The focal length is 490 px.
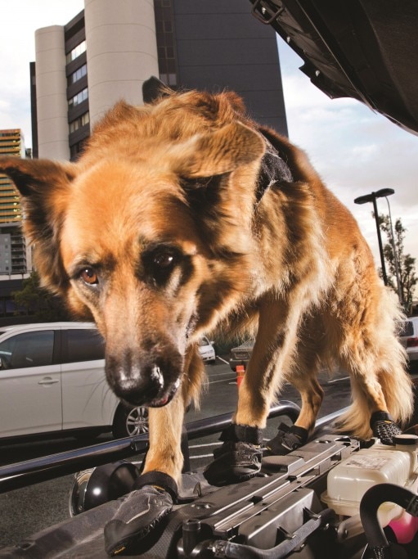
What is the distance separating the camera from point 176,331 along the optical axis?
1229 mm

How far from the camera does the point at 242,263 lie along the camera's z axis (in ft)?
4.60

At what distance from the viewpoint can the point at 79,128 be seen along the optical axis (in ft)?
5.50

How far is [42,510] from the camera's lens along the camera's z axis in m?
4.15

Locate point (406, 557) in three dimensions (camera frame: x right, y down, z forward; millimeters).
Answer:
(619, 874, 1535)

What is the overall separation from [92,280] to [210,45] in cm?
132

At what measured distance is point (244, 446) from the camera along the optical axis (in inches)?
67.3

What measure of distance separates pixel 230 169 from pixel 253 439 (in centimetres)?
100

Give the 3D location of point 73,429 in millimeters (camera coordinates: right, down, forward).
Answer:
(-1370, 1510, 4930)

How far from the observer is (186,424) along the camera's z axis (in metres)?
2.07

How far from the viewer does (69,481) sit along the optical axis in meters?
4.89

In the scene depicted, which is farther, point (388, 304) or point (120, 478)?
point (388, 304)

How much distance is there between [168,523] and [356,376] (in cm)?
128

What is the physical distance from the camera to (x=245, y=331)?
1974 mm

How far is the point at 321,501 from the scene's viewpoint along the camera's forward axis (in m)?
1.68

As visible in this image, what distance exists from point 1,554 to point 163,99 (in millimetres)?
1386

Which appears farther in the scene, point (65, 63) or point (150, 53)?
point (65, 63)

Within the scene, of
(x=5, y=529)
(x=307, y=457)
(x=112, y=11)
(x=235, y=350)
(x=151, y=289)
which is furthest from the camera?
(x=5, y=529)

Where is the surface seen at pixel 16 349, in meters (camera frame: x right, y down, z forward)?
(-2.12, 0.77, 5.39)

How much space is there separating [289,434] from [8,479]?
1.30 metres

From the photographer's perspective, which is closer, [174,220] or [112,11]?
[174,220]

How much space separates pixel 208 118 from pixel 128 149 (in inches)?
11.4

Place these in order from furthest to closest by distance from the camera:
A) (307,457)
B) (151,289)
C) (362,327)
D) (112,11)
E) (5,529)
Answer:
1. (5,529)
2. (362,327)
3. (307,457)
4. (112,11)
5. (151,289)
